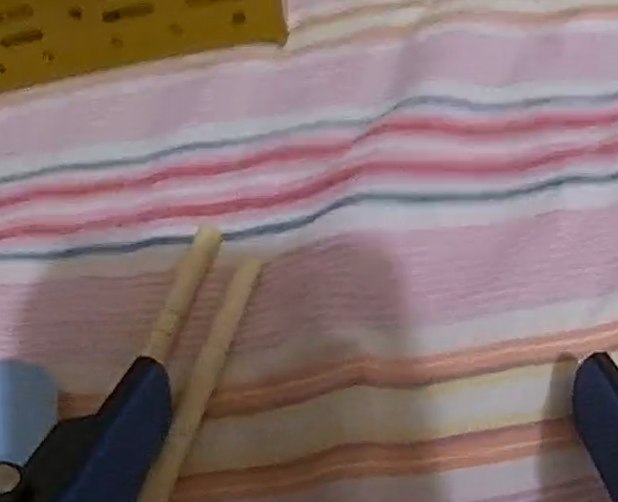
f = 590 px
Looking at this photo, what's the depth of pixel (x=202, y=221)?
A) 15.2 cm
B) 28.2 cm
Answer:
A) 15.2 cm
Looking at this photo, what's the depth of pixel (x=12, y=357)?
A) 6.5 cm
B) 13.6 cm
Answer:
B) 13.6 cm
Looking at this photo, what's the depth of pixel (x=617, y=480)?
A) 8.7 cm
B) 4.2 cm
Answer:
A) 8.7 cm
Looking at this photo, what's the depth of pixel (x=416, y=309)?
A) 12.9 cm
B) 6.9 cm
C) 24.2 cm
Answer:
A) 12.9 cm
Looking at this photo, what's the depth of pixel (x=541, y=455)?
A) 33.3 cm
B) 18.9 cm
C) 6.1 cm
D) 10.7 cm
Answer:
D) 10.7 cm
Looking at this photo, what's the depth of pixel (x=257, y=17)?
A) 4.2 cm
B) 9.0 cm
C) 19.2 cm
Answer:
C) 19.2 cm
